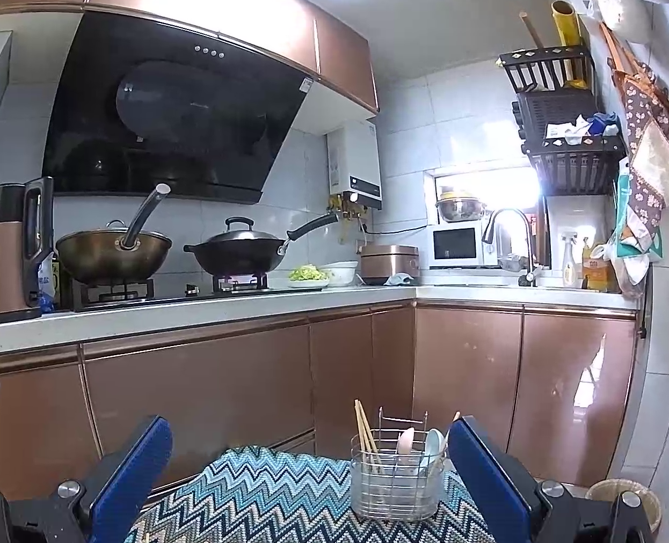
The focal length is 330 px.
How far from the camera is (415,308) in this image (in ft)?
4.287

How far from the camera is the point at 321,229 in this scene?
5.743 feet

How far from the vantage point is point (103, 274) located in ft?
2.142

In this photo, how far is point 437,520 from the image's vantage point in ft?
1.264

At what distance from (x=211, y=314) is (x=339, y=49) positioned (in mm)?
1346

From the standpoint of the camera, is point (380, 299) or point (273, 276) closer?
point (380, 299)

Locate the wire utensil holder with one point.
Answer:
(394,479)

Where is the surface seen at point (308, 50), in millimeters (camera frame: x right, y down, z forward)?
(-85, -918, 1132)

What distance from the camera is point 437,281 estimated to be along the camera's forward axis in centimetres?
181.1

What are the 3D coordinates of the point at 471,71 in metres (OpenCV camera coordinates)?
(0.843, -1.263, 1.630)

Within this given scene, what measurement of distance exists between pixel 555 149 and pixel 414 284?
0.909 meters

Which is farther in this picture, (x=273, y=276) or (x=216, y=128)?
(x=273, y=276)

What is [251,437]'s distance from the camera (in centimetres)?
68.4

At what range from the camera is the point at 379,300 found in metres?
1.101

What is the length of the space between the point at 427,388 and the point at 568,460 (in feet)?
2.222

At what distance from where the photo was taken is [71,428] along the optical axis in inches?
15.13

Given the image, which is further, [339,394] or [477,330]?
[477,330]

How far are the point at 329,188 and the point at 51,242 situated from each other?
1.492 meters
